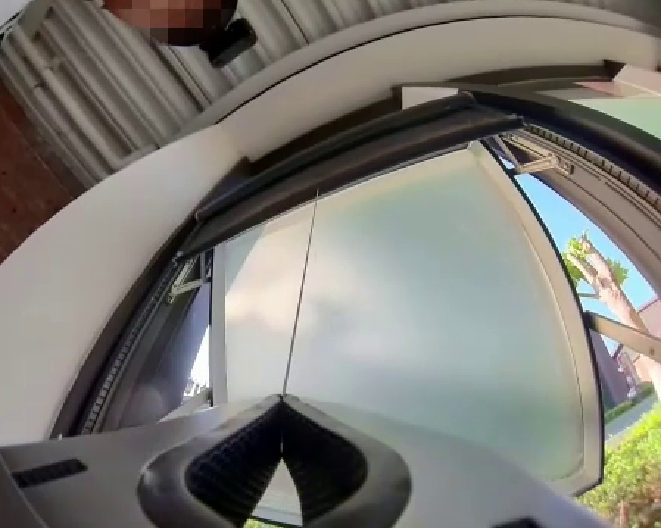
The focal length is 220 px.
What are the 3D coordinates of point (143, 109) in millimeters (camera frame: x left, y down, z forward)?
(1250, -1165, 1082)

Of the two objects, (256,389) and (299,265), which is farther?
(299,265)

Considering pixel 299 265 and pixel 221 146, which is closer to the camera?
pixel 299 265

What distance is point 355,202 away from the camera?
22.96 inches

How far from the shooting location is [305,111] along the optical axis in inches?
41.64

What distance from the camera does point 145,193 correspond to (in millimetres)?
487

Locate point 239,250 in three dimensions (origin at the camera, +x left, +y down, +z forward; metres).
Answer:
(0.276, -0.044, 0.642)

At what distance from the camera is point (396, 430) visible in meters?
0.336

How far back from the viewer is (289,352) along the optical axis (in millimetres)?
463

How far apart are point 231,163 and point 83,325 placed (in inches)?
40.48

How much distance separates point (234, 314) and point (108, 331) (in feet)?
1.027

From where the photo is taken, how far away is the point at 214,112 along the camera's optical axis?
107.1 cm

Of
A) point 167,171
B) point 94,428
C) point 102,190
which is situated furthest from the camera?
point 167,171

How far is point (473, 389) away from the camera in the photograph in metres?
0.333

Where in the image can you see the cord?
[293,340]

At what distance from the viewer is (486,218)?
0.449m

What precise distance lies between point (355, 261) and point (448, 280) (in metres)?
0.198

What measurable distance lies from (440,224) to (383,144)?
0.223m
